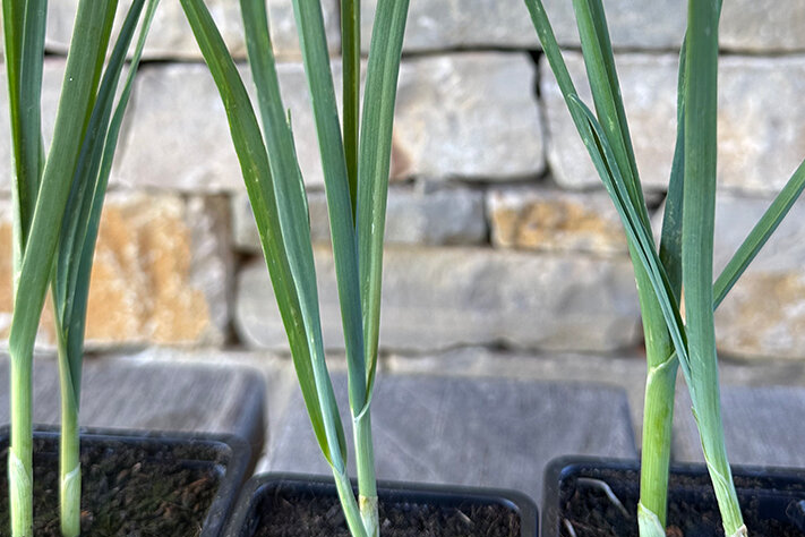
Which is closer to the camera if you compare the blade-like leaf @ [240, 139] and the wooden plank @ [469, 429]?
the blade-like leaf
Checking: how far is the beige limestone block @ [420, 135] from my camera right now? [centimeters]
roughly 69.9 cm
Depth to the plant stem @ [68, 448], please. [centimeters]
roughly 48.5 cm
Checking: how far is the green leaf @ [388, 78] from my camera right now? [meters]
roughly 0.424 m
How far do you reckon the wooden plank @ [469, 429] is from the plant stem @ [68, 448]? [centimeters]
roughly 20.0 cm
